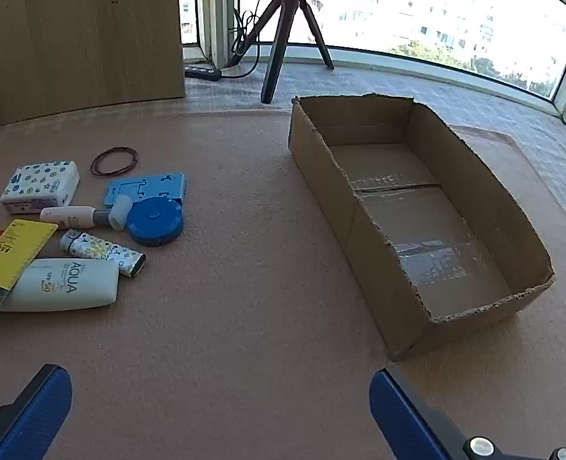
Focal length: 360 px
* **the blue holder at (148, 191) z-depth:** 319 mm
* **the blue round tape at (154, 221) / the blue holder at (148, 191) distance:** 49 mm
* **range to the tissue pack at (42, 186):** 283 mm
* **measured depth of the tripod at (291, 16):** 430 mm
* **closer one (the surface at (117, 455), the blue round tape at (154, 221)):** The surface at (117, 455)
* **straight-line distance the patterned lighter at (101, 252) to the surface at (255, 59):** 442 mm
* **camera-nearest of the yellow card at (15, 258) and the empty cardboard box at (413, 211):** The yellow card
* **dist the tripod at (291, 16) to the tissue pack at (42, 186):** 381 mm
